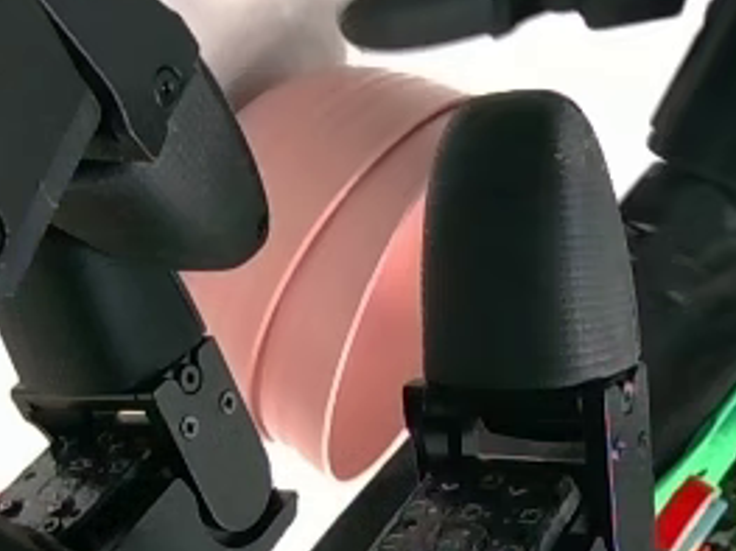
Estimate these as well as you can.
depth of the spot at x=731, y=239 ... 26.0 centimetres
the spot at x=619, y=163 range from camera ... 71.4 centimetres
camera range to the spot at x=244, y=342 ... 32.5 centimetres
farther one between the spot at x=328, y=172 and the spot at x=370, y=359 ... the spot at x=370, y=359
